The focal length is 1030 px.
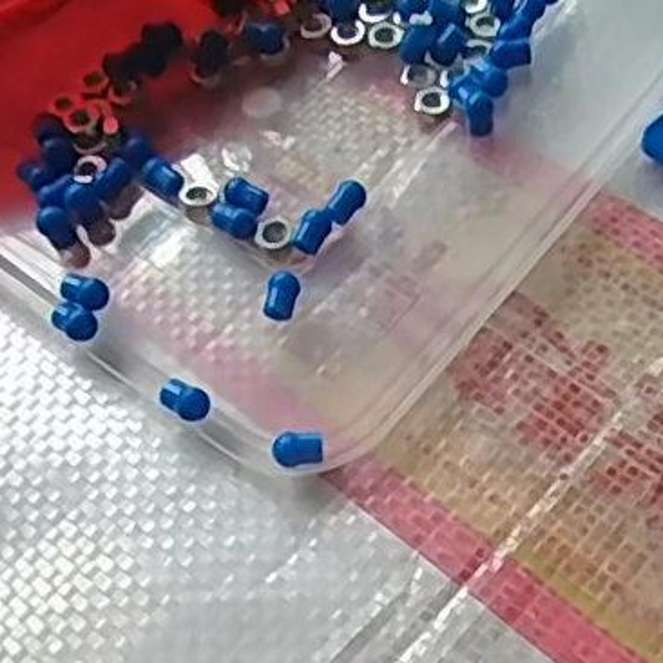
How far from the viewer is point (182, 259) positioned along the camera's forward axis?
18.8cm

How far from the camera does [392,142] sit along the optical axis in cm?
19.7

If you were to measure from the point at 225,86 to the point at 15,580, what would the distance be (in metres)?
0.103

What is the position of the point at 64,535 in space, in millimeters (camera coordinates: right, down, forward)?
(-41, 31, 162)

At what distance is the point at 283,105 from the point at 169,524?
8.9 centimetres

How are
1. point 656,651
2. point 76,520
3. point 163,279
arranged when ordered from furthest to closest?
point 163,279 → point 76,520 → point 656,651

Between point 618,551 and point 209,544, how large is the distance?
0.202 feet

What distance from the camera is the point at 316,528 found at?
0.158 meters

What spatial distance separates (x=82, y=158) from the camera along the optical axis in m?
0.198

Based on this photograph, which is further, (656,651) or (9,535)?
(9,535)

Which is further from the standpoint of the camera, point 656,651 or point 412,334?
point 412,334

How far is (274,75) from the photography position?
8.22 inches

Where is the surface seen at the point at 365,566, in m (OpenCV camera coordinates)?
(0.005, 0.035, 0.153)

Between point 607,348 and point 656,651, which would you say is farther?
point 607,348

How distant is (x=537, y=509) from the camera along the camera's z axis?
15.3cm

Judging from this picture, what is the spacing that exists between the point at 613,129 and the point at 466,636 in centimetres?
10.0

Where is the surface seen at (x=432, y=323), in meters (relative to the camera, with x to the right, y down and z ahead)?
(0.017, -0.001, 0.174)

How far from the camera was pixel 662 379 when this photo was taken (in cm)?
16.3

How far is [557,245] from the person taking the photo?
17.9 centimetres

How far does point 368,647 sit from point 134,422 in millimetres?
55

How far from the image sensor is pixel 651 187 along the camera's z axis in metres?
0.185

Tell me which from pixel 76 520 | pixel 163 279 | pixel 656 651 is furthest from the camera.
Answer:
pixel 163 279
